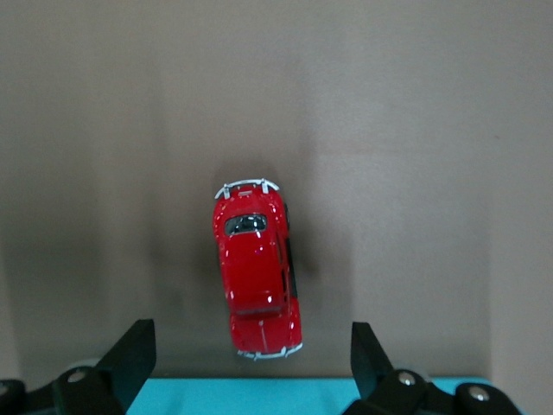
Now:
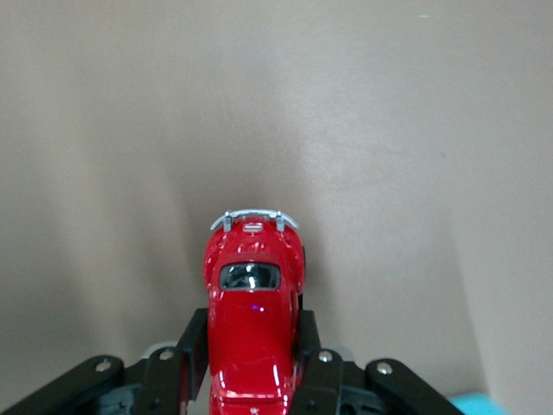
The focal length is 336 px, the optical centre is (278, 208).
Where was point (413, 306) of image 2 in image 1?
[437, 279]
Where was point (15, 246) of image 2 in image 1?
[65, 149]
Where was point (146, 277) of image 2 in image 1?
[185, 203]
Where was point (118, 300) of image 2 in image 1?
[154, 220]
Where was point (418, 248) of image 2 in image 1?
[454, 223]
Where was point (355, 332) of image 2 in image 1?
[376, 294]
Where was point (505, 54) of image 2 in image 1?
out of view
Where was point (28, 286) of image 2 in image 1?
[70, 190]
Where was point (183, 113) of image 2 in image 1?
[253, 48]
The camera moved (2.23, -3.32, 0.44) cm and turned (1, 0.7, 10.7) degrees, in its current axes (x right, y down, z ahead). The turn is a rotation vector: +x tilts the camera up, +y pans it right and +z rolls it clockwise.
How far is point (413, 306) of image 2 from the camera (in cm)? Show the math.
Match in image 1: (437, 279)
Lens distortion: small
Without the rotation = (437, 279) rotated by (-1, -0.7, -10.7) degrees = (443, 254)
Shift in y = 254 - 306 = -52 px
Pixels from centre = 254 - 208 = 46 px
Depth = (focal length * move down - pixels from centre * move ahead) / shift = (336 * (-3.32) - 46 * 0.44) / (-52) = (-1115.52 - 20.24) / (-52) = -1135.76 / (-52) = 21.8 cm
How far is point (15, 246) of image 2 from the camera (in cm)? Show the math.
Match in image 1: (65, 149)
Lens distortion: small
Without the rotation = (65, 149) rotated by (-1, -0.7, -10.7) degrees = (53, 196)
Shift in y = 196 - 246 = -50 px
Pixels from centre = 196 - 208 = -12 px
Depth = (focal length * move down - pixels from centre * move ahead) / shift = (336 * (-3.32) - (-12) * 0.44) / (-50) = (-1115.52 - (-5.28)) / (-50) = -1110.24 / (-50) = 22.2 cm
